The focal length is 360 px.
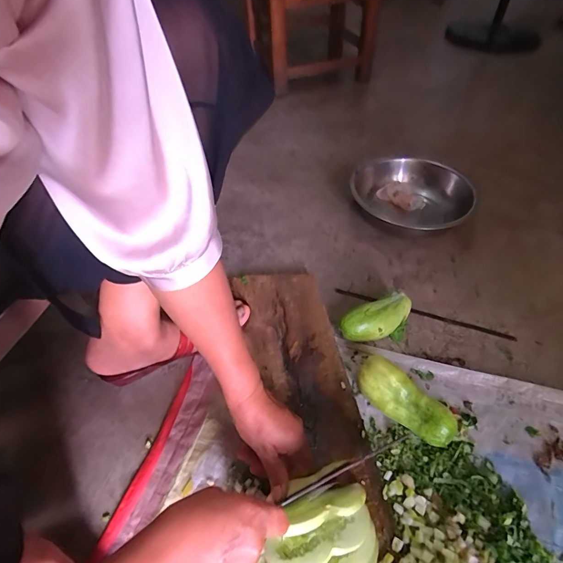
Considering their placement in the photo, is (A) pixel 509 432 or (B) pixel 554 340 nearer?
(A) pixel 509 432

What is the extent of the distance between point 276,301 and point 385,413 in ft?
0.787

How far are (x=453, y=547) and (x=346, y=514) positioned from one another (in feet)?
0.380

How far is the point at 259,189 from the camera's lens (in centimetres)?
86.2

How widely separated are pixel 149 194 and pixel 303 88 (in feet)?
3.817

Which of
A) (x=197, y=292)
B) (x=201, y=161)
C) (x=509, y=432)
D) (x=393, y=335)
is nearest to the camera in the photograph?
(x=201, y=161)

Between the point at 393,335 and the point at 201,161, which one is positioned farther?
the point at 393,335

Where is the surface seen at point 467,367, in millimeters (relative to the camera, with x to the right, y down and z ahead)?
(287, 133, 556)

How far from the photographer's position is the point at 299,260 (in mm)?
709

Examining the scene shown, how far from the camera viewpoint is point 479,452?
478mm

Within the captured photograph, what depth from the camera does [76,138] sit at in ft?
0.744

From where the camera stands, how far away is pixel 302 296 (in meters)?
0.623

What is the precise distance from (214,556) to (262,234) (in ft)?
1.891

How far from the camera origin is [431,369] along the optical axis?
55.4 centimetres

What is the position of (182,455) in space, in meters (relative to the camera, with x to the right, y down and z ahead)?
(-0.128, 0.227, 0.477)

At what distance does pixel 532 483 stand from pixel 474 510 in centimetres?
9.4

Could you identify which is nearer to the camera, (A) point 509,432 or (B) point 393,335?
(A) point 509,432

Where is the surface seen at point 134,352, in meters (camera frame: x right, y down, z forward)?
(-0.199, 0.096, 0.498)

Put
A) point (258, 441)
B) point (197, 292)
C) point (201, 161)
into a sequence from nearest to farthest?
point (201, 161), point (197, 292), point (258, 441)

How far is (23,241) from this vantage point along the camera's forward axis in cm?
38.3

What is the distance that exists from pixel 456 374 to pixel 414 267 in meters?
0.236

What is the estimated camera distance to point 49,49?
18.5 cm

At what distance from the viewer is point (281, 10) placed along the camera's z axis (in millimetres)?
1029
